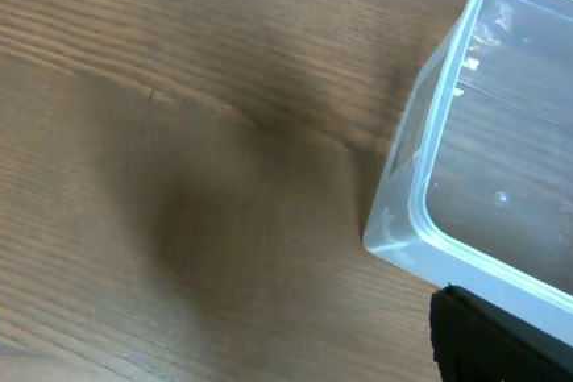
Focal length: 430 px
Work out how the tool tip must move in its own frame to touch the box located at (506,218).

Right 7.9 inches; down 3.9 inches; forward 7.1 inches.

